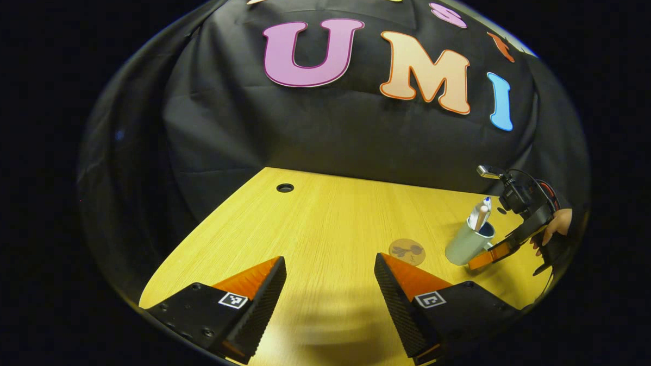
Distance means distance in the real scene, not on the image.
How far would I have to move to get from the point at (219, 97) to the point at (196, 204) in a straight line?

about 51.1 centimetres

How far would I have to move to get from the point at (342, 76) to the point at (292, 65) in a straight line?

about 15.7 centimetres

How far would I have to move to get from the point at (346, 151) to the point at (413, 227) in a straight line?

about 34.4 centimetres

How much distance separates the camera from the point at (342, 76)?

about 41.7 centimetres

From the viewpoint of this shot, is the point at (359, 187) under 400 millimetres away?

no

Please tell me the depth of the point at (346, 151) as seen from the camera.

about 56.9 centimetres

